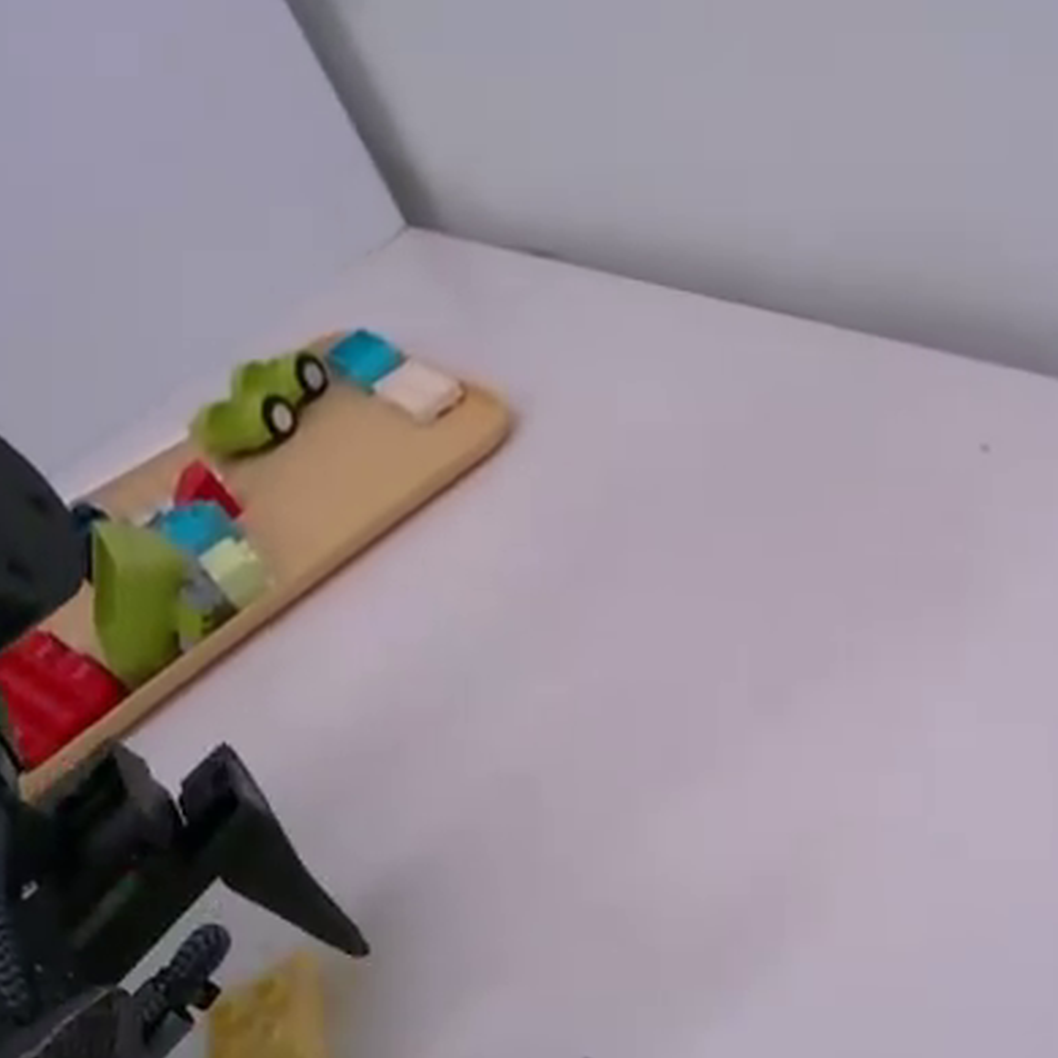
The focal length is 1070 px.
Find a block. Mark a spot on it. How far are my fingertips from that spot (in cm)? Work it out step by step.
Where the fingertips would meet: pixel (672, 1045), depth ≈ 9.5 cm
Block: pixel (270, 1034), depth ≈ 34.4 cm
Forward = object depth - fingertip depth = 34.4 - 9.5 = 24.9 cm
Right of the fingertips ≈ -12.8 cm
Down from the fingertips ≈ 8.8 cm
Straight-line distance = sqrt(forward^2 + right^2 + down^2) = sqrt(24.9^2 + (-12.8)^2 + 8.8^2) = 29.3 cm
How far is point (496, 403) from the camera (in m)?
0.612
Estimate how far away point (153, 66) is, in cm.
73.5
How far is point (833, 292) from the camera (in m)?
0.579
